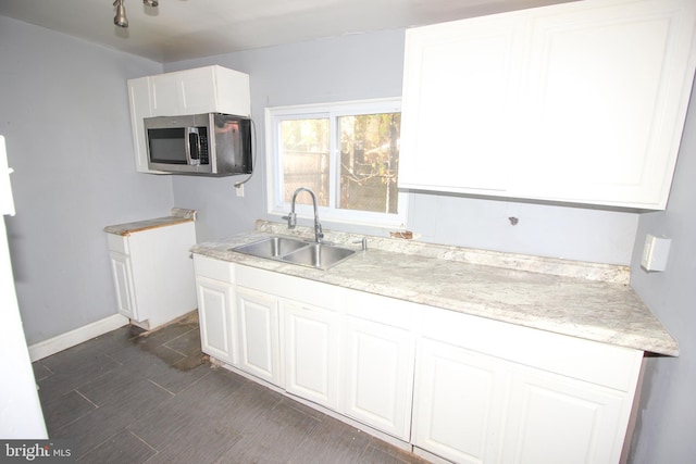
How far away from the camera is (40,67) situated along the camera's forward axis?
2.16 metres

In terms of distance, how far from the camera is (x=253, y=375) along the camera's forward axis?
2.10 m

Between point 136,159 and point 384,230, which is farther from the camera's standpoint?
point 136,159

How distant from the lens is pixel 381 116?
83.7 inches

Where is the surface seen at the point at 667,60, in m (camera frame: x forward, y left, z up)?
(1.13, -1.16, 0.62)

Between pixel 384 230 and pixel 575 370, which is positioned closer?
pixel 575 370

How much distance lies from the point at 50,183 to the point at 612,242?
3607mm

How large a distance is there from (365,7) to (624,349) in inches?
75.8

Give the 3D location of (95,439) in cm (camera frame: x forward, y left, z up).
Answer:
(168, 136, -112)

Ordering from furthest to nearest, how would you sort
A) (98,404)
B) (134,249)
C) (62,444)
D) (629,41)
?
(134,249) → (98,404) → (62,444) → (629,41)

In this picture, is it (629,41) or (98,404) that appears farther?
(98,404)

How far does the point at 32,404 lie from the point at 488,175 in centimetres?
174

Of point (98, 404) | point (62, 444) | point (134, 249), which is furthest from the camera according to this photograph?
point (134, 249)

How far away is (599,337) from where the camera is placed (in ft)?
3.68

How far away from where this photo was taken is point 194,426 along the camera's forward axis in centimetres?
178

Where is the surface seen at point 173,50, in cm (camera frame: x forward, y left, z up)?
(246, 138, 144)

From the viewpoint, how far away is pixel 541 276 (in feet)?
5.45

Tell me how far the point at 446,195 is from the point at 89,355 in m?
2.87

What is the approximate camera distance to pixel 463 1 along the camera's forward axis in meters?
1.58

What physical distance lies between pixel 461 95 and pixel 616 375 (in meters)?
1.29

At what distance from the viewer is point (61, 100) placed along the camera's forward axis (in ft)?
7.48

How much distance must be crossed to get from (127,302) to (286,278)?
1791 mm

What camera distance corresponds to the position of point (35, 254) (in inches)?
88.6
